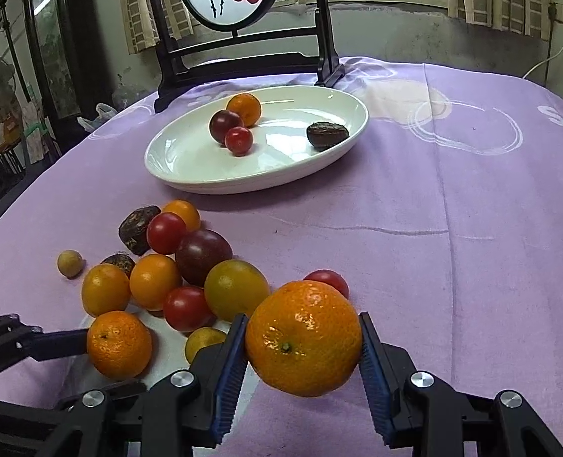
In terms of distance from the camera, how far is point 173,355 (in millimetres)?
173

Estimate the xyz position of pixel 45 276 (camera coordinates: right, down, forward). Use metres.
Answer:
(-0.252, 0.046, 0.253)

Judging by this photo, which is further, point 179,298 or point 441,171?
point 441,171

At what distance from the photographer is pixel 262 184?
252 millimetres

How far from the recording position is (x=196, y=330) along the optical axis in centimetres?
16.3

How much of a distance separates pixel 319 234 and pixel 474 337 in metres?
0.132

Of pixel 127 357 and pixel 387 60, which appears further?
pixel 387 60

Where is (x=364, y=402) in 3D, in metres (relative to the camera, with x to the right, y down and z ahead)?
(0.041, 0.088, 0.134)

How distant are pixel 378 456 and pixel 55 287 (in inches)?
11.80

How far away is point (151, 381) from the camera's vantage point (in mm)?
160

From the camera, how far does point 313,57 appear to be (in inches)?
18.61

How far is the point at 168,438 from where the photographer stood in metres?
0.052

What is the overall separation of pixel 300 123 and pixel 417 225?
21.2 centimetres

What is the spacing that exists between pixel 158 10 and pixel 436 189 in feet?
2.055

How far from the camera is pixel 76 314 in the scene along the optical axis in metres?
0.209

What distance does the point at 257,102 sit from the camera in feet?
1.216

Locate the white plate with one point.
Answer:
[182, 163]

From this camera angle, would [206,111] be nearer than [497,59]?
Yes
